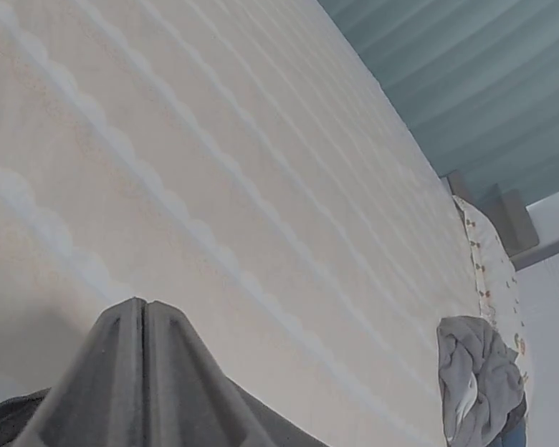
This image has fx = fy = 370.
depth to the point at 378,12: 134 cm
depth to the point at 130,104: 23 cm
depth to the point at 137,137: 23 cm
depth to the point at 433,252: 84 cm
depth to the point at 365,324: 44 cm
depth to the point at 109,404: 6 cm
